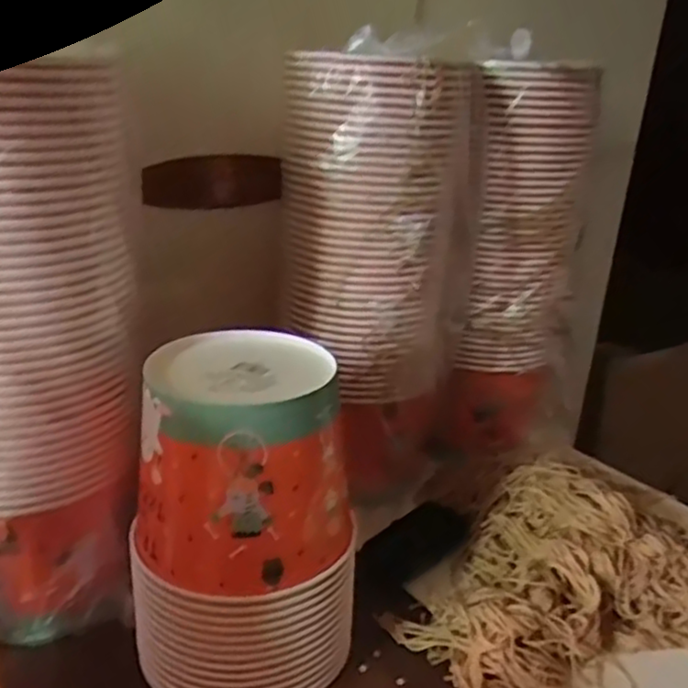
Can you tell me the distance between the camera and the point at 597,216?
110.1cm

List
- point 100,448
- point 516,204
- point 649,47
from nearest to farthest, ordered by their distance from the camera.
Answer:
point 100,448 → point 516,204 → point 649,47

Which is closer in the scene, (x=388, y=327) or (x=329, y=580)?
(x=329, y=580)

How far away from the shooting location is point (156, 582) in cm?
48.0

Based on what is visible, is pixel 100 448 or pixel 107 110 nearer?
pixel 107 110

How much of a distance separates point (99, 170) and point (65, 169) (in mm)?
23

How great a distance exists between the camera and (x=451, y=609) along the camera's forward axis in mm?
556

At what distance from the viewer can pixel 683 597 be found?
0.606 m

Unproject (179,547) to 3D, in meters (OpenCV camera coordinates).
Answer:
(-0.108, 0.133, 0.467)

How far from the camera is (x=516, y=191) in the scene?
2.272 ft

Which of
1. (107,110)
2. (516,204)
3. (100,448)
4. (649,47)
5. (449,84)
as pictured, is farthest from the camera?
(649,47)

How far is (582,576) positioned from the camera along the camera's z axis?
23.20 inches

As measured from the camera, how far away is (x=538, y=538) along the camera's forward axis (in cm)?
62.0

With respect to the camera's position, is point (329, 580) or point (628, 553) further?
point (628, 553)

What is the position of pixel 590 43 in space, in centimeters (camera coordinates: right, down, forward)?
(38.6, -47.0, 111.4)

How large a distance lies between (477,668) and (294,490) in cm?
21.1

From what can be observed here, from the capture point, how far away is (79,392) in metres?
0.493

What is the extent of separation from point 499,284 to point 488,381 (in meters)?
0.113

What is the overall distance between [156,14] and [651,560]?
92.7 centimetres

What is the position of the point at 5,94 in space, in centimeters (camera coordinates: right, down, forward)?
(-19.6, -14.4, 41.2)

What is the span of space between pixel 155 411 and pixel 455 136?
34.8cm

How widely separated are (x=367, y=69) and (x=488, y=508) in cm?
40.9

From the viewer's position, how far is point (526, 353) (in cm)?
76.2
